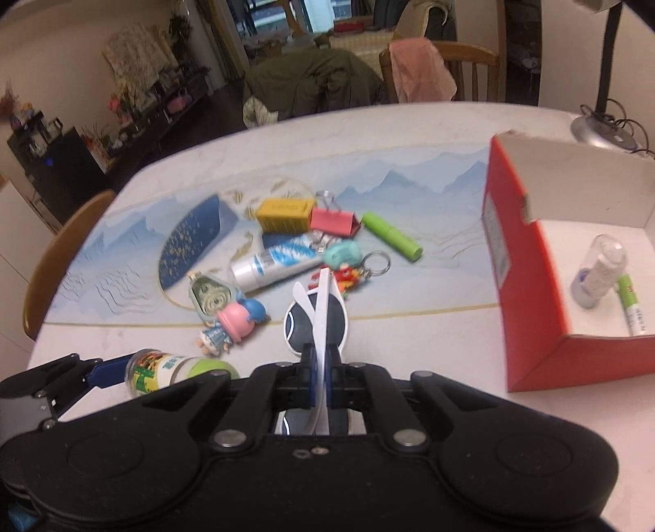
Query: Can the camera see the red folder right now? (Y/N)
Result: N
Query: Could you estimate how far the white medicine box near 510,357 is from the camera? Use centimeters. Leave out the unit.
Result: not in view
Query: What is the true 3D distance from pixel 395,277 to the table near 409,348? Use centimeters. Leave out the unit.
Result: 8.0
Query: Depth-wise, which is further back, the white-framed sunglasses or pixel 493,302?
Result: pixel 493,302
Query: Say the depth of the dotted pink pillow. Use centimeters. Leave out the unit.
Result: not found
